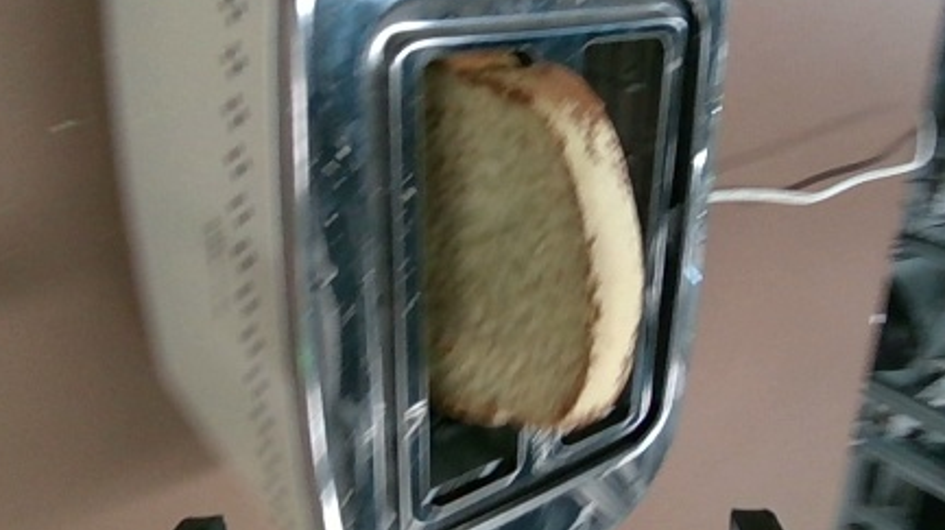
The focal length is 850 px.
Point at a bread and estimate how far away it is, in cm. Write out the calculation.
Position in the image: (529, 225)
Edges: (529, 63), (536, 425)
Size in pixels = sqrt((536 - 529)**2 + (425 - 63)**2) = 362 px
Actual size ~ 9.7 cm
Distance = focal length * actual size / size in pixels = 850 * 9.7 / 362 = 22.8 cm
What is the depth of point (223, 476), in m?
0.410
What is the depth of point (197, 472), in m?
0.399
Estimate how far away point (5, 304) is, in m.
0.323
